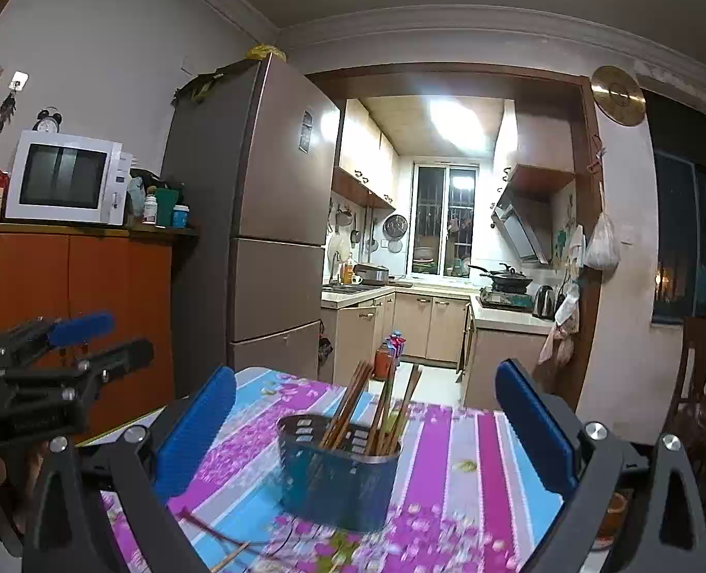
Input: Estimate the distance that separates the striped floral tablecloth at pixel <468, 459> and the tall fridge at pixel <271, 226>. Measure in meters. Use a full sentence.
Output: The estimated distance from the tall fridge at pixel <271, 226> to the striped floral tablecloth at pixel <468, 459> is 0.94m.
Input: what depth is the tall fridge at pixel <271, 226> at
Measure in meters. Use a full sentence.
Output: Seen from the camera, the tall fridge at pixel <271, 226> lies at a depth of 1.09m.
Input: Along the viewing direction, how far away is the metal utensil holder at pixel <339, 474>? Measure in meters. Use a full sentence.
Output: Measured from the camera, the metal utensil holder at pixel <339, 474> is 0.31m away.
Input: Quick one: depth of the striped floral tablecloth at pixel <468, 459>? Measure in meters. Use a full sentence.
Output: Along the camera's viewing axis, the striped floral tablecloth at pixel <468, 459> is 0.49m out.
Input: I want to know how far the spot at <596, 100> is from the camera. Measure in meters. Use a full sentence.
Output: The photo places the spot at <596, 100> at a depth of 1.03m.
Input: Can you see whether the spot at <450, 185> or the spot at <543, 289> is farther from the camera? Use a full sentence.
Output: Depth comparison of the spot at <450, 185> and the spot at <543, 289>: the farther is the spot at <450, 185>.
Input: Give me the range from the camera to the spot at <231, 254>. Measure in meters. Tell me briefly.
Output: The spot at <231, 254> lies at roughly 0.98m from the camera.
